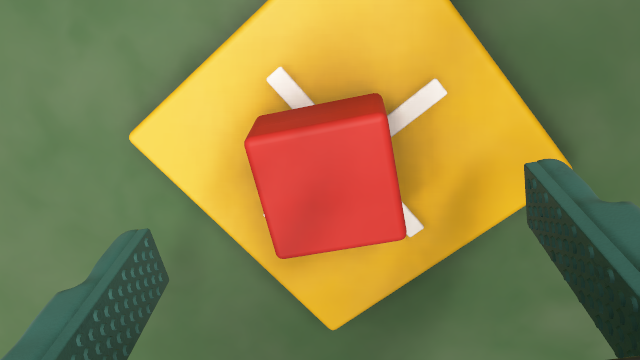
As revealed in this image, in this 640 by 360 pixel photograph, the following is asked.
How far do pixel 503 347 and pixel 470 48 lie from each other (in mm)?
153

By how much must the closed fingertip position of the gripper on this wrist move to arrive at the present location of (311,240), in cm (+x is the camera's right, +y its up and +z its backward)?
(-0.7, -0.9, -3.4)

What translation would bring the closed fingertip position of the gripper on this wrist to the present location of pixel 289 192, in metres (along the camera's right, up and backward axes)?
(-0.015, 0.009, -0.027)

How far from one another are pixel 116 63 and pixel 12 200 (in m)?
0.09

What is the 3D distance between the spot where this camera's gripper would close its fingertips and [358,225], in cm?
3.2

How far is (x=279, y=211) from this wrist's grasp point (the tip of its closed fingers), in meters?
0.04

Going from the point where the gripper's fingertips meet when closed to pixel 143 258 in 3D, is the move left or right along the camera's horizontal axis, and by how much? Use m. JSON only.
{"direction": "left", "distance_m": 0.056}

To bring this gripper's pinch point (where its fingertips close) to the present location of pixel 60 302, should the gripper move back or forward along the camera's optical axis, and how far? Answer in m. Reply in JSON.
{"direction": "back", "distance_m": 0.029}

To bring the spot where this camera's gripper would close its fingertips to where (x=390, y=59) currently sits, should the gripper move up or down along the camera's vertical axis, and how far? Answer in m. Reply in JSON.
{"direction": "up", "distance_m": 0.058}

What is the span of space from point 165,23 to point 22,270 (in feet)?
0.47

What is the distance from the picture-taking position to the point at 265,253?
225mm

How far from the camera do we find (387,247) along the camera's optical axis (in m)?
0.22

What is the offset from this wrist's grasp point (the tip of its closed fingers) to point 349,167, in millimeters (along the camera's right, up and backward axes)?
(6, 18, -22)

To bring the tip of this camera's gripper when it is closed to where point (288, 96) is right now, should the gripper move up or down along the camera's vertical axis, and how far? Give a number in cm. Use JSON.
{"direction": "up", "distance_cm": 4.5}

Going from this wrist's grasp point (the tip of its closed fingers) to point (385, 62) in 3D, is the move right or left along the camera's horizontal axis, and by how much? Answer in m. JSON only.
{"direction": "right", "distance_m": 0.020}

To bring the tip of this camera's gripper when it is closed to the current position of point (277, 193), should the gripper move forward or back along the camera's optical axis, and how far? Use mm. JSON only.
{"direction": "forward", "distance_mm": 27}

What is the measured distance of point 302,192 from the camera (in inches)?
7.02

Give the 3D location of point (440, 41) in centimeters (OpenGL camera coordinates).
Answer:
(4.4, 5.0, -18.4)

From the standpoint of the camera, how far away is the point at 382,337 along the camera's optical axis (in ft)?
0.83

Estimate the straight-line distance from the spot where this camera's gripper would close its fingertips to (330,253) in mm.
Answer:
74
